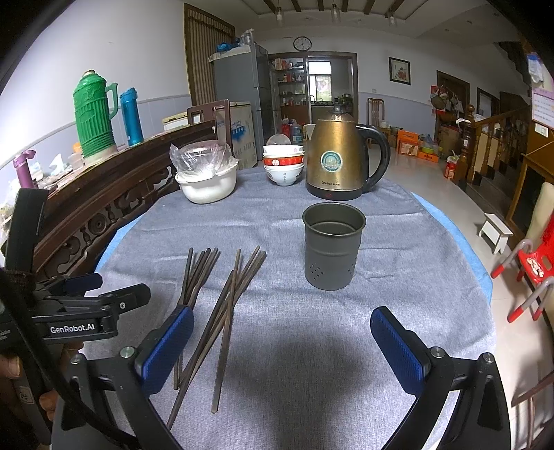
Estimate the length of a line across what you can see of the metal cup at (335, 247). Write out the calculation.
Real size ≈ 12.2 cm
Edge pixels: (333, 202), (337, 289)
Size in the image = √((337 - 333)² + (289 - 202)²) = 87 px
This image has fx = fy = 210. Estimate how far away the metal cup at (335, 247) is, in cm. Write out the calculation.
Distance = focal length · real size / size in the image = 210 · 12.2 / 87 = 29.4 cm
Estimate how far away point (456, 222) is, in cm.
145.2
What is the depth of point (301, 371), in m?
0.20
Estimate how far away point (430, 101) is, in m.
2.92
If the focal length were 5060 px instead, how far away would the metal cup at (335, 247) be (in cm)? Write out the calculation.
Distance = focal length · real size / size in the image = 5060 · 12.2 / 87 = 709.6 cm
